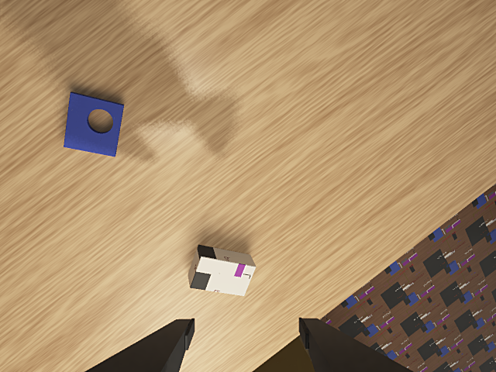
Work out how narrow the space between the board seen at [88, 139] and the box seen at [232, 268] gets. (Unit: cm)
17.0 cm
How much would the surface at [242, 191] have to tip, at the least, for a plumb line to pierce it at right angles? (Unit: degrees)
0°
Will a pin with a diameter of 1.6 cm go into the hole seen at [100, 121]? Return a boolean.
True
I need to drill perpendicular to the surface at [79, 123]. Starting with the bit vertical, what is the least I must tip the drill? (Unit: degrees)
0°
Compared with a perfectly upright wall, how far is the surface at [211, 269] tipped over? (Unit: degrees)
90°
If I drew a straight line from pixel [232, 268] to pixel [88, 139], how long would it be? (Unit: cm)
25.5 cm
